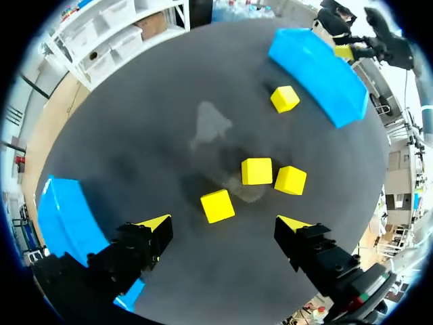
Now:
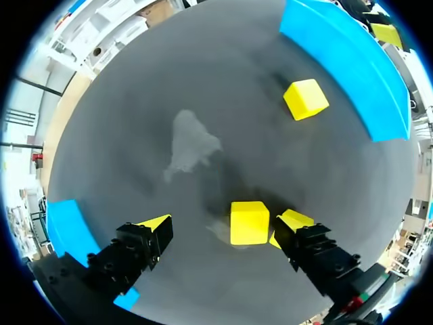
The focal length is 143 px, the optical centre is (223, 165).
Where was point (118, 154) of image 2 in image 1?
[143, 131]
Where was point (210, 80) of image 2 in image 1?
[221, 85]
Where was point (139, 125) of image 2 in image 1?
[167, 109]
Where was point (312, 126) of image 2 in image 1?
[290, 116]
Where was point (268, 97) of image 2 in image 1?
[260, 98]
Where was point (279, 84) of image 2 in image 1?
[266, 90]
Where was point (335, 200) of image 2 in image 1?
[314, 166]
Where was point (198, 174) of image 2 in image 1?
[216, 143]
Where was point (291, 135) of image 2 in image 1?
[277, 121]
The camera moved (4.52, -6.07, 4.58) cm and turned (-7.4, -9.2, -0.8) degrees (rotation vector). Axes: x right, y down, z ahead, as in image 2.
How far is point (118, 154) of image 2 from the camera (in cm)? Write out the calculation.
Same point in image 1: (143, 131)
Lens distortion: too large to triangulate
Estimated depth ≈ 14.1 cm
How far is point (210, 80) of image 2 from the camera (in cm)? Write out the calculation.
Same point in image 1: (221, 85)
Lens distortion: too large to triangulate
Estimated depth ≈ 13.6 cm
